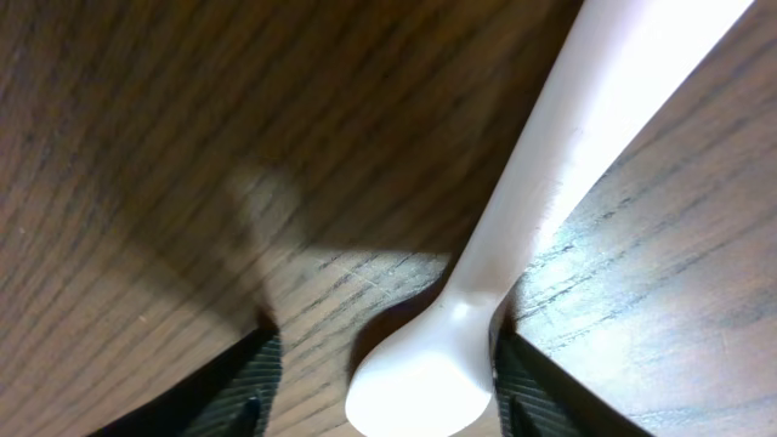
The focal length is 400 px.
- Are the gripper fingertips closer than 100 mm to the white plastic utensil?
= yes
